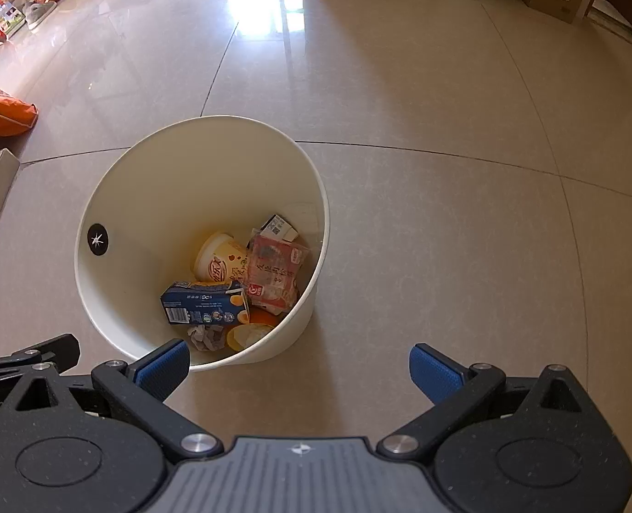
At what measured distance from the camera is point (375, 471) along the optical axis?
5.0cm

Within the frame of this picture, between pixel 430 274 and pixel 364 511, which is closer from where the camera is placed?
pixel 364 511

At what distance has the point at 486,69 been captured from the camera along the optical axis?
2.120 feet

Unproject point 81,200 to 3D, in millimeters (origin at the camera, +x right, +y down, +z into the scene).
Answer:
(-406, -102, 492)

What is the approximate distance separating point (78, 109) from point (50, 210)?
23.8 centimetres

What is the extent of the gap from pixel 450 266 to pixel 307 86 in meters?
0.417

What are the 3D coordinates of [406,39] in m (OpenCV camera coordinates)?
(0.212, -0.506, 0.665)

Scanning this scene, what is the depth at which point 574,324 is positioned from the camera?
17.85 inches

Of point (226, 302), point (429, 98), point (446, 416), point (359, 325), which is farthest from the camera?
point (429, 98)

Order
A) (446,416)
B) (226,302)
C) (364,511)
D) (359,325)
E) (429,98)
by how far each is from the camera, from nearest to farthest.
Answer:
(364,511) < (446,416) < (226,302) < (359,325) < (429,98)

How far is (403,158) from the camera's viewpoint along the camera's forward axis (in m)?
0.550

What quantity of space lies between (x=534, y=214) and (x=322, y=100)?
1.438 feet

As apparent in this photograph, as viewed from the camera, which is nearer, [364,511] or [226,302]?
[364,511]

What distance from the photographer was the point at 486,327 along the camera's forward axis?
45.6 cm

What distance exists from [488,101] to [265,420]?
2.370 ft

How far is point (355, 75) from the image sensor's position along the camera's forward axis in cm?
61.4

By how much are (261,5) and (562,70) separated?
84.1 cm

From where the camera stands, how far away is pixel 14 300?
1.409 feet

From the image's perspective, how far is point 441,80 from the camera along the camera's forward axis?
619 millimetres

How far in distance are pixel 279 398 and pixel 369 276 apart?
0.689ft

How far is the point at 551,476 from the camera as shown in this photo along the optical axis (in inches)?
1.58

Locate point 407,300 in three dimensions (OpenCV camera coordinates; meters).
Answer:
(0.130, 0.062, 0.472)

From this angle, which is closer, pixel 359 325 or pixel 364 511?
pixel 364 511
